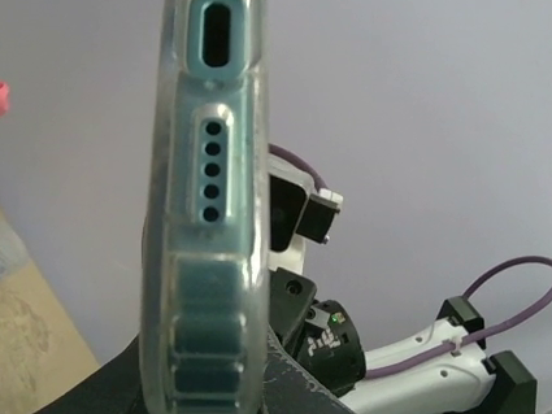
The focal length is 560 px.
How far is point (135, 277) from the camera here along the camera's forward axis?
0.765 metres

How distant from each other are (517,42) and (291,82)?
298 mm

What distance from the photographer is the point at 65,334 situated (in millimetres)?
694

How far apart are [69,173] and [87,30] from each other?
0.650ft

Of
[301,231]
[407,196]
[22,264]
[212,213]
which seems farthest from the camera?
[407,196]

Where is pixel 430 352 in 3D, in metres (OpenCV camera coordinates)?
(0.121, 0.115, 0.445)

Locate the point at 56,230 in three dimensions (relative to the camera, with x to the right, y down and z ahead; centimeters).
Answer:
(-30.8, 3.3, 76.2)

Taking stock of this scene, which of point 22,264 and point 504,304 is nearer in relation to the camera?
point 22,264

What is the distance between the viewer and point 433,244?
2.482 feet

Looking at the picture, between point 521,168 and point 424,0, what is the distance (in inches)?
10.03

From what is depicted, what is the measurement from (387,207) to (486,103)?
187mm

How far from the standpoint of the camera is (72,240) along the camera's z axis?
76.3cm

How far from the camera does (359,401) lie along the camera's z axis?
0.404 metres

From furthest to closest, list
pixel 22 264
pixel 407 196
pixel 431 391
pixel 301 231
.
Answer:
pixel 407 196, pixel 22 264, pixel 431 391, pixel 301 231

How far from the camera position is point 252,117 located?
0.070 meters

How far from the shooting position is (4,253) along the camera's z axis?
1.855ft

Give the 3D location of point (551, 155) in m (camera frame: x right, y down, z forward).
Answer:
(0.360, -0.068, 0.752)

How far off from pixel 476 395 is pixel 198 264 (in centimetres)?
43.8

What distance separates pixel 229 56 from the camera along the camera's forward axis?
0.071m

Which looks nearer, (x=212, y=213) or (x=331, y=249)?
(x=212, y=213)

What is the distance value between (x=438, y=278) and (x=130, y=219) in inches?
16.73

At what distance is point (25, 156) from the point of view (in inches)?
29.95
